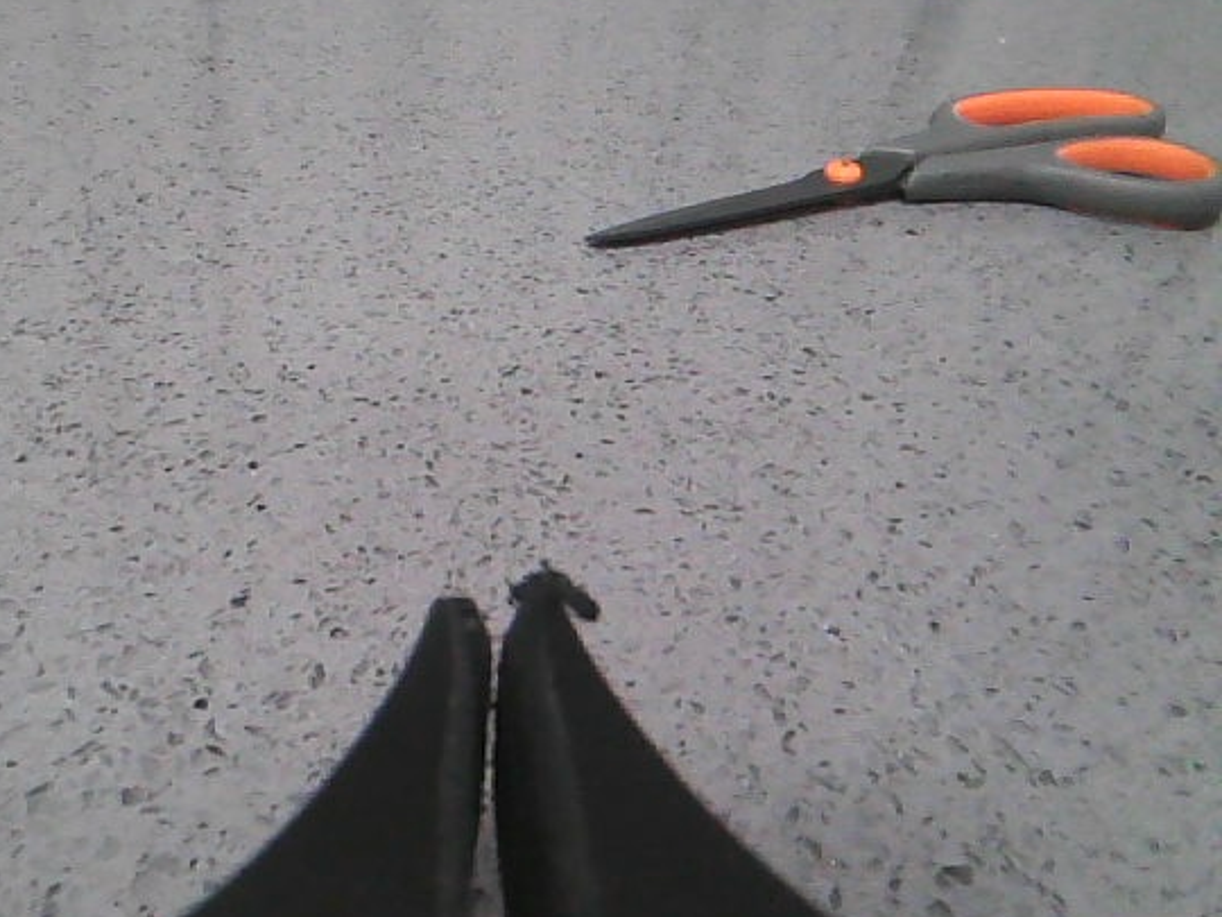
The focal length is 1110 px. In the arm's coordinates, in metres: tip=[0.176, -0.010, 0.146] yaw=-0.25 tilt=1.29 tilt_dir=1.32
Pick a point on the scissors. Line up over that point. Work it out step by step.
Scissors: at (1082, 150)
Spot straight below the gripper: (475, 891)
Gap right in the image ~ 0.168 m
Gap up in the image ~ 0.216 m
Image right, in the arm's axes = (cos(yaw), sin(yaw)) = (cos(-0.25), sin(-0.25)) = (0.969, -0.247)
Image up, in the arm's axes = (-sin(yaw), cos(yaw)) = (0.247, 0.969)
Move = gap right * image right + gap up * image up = 0.168 * (0.969, -0.247) + 0.216 * (0.247, 0.969) = (0.216, 0.168) m
Goal = tip + move = (0.176, -0.010) + (0.216, 0.168) = (0.392, 0.158) m
Length of the move = sqrt(0.216**2 + 0.168**2) = 0.274 m
Lined up before the move (within 0.02 m)? 0.274 >= 0.02, so no
